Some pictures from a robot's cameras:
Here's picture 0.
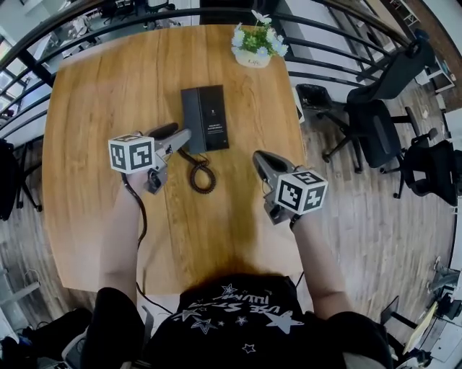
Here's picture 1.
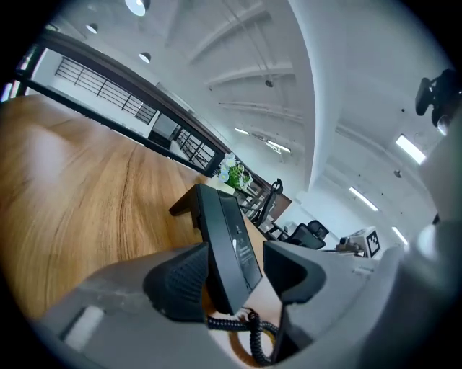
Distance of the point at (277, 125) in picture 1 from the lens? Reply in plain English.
The point at (277, 125) in picture 1 is at a depth of 3.81 meters.
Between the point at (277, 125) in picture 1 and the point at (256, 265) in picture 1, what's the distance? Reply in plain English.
A string stretched from the point at (277, 125) in picture 1 to the point at (256, 265) in picture 1 would measure 4.72 meters.
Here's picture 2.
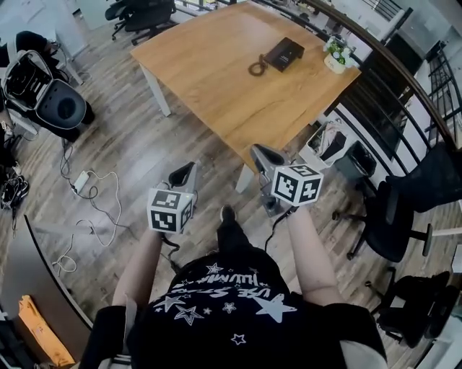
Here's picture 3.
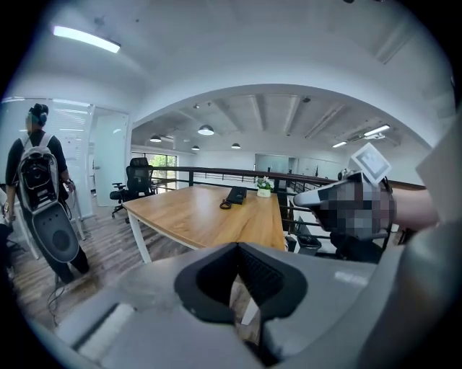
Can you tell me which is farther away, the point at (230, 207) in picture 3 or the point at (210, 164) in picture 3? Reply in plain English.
Given the point at (230, 207) in picture 3 and the point at (210, 164) in picture 3, the farther one from the lens is the point at (210, 164) in picture 3.
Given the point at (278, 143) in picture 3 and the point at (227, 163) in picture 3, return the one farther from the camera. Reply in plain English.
Out of the point at (278, 143) in picture 3 and the point at (227, 163) in picture 3, the one further from the camera is the point at (227, 163) in picture 3.
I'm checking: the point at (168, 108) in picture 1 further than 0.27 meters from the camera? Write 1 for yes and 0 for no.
1
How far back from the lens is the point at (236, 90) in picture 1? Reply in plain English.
The camera is separated from the point at (236, 90) in picture 1 by 3.49 meters.
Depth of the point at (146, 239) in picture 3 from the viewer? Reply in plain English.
Looking through the camera, the point at (146, 239) in picture 3 is about 1.21 meters away.
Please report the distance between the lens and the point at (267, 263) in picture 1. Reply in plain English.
The camera is separated from the point at (267, 263) in picture 1 by 0.08 meters.
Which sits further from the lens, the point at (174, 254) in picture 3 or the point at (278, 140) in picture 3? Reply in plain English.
Between the point at (278, 140) in picture 3 and the point at (174, 254) in picture 3, the one lying at greater depth is the point at (278, 140) in picture 3.
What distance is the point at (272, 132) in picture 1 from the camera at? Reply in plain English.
The photo places the point at (272, 132) in picture 1 at a depth of 4.53 meters.
